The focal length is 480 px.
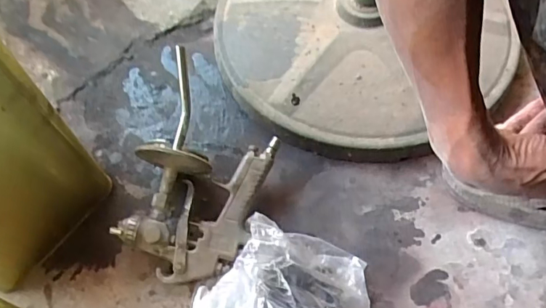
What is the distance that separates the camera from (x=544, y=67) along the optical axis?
1.193ft

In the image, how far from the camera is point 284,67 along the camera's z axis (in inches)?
25.09

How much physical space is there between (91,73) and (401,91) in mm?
439

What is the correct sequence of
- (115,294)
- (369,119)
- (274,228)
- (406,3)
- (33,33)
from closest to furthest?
(406,3) → (274,228) → (115,294) → (369,119) → (33,33)

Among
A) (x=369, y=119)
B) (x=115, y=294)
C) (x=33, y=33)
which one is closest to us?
(x=115, y=294)

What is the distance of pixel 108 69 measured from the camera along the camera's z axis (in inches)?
28.07

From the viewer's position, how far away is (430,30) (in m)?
0.318

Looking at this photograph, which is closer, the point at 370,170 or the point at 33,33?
the point at 370,170

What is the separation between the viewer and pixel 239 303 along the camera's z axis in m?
0.410

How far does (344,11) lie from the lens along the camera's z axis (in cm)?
65.6

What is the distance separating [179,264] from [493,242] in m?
0.346

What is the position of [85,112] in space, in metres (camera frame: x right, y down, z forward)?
(-0.256, -0.057, 0.662)

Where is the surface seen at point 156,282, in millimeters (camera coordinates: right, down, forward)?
(-127, 140, 528)

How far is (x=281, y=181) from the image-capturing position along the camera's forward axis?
59.0 centimetres

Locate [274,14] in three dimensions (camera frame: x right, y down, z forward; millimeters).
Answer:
(2, -199, 689)

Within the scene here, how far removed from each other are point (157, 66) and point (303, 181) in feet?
0.945

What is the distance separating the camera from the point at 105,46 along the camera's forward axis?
737 millimetres

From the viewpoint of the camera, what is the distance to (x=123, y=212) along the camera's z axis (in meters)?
0.575

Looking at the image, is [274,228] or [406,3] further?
[274,228]

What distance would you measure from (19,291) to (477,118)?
49.9 centimetres

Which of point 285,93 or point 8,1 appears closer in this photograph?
point 285,93

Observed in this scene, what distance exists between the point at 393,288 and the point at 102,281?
0.320m

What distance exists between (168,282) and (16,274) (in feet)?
0.575
